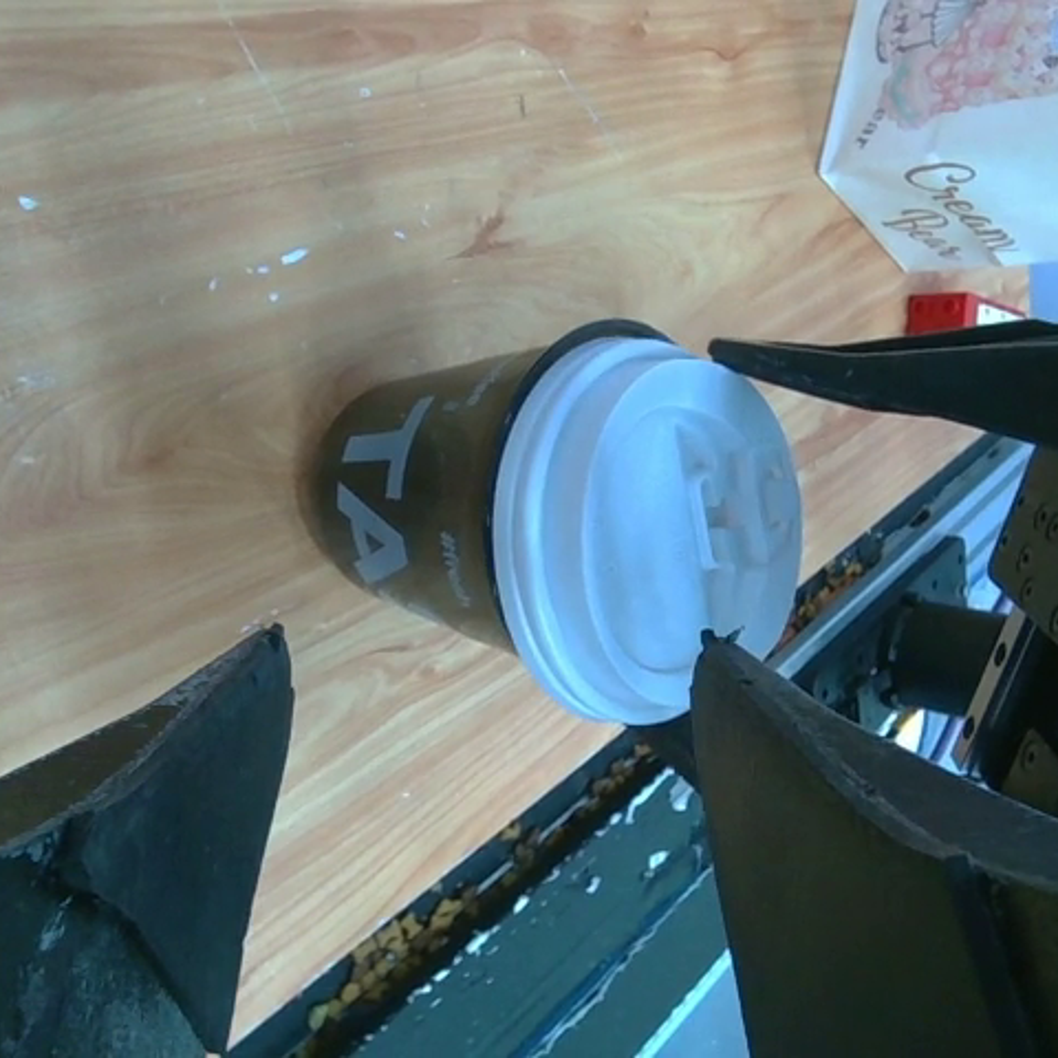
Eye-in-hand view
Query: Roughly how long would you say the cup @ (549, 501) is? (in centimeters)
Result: I'd put the cup @ (549, 501) at 12.2cm.
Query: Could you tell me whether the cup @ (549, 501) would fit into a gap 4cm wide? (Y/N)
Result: N
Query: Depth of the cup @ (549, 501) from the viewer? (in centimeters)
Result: About 19.6cm.
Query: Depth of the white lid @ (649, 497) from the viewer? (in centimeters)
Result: That's 20.8cm.
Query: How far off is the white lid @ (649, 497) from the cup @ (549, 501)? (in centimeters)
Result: Best guess: 2.5cm.
